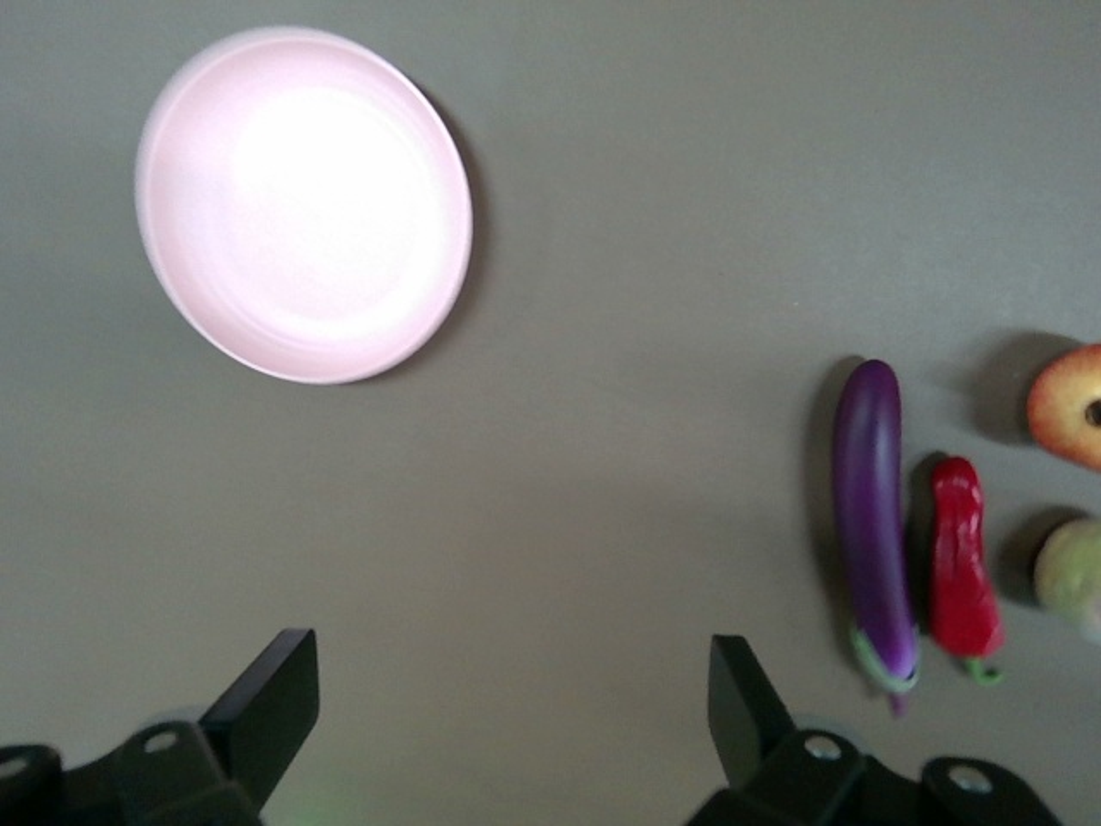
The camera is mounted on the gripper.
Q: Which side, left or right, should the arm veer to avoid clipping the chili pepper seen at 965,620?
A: left
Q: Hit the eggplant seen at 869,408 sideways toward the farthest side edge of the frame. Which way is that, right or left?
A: left
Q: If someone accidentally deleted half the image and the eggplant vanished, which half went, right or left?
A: right
